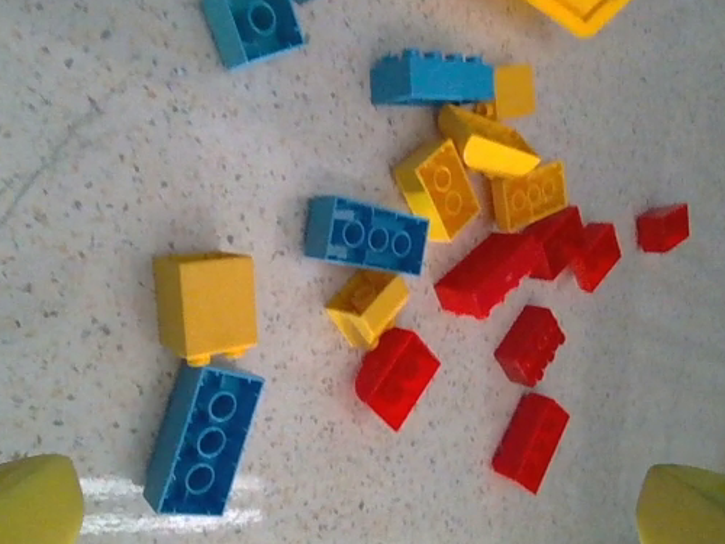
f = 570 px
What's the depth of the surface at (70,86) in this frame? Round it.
21 centimeters from the camera.
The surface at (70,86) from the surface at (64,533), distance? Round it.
My estimate is 18 centimeters.
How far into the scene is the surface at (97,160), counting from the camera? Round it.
Looks like 22 centimeters.
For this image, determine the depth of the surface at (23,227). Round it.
I'd say 21 centimeters.
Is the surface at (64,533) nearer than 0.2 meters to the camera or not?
yep
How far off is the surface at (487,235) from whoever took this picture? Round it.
37 centimeters or so.
